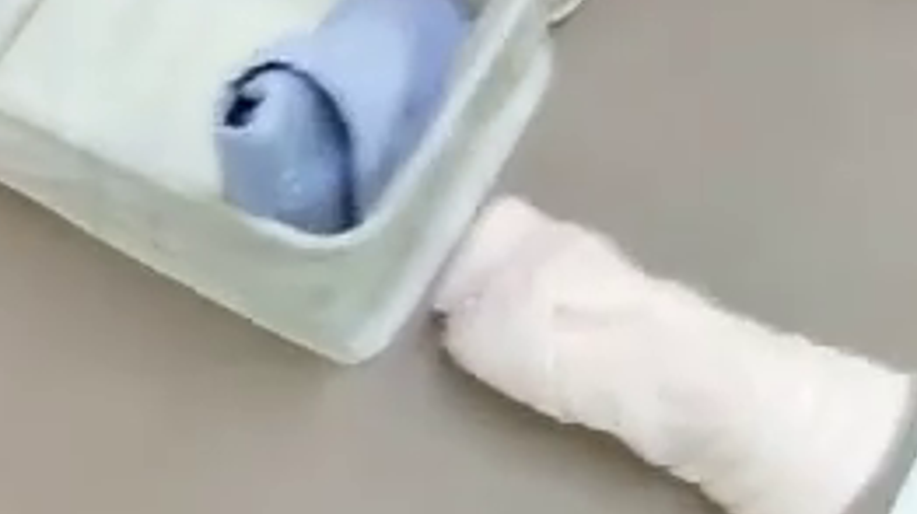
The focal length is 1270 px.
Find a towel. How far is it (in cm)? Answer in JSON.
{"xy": [778, 421], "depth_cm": 57.1}
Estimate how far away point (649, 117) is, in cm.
68.2
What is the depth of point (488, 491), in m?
0.628
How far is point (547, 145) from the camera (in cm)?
67.1
